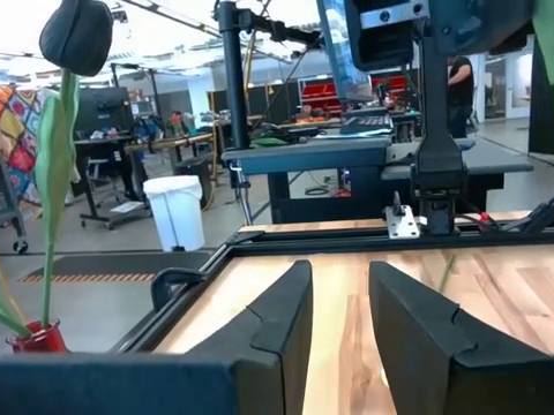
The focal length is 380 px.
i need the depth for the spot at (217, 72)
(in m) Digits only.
5.15
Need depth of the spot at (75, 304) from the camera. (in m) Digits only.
2.43
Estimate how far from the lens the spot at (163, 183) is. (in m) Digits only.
3.02
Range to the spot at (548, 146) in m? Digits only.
4.10
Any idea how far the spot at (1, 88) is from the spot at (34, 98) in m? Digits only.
0.37
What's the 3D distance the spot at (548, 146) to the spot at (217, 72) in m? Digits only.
4.27
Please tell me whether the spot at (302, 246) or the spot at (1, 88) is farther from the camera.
spot at (1, 88)
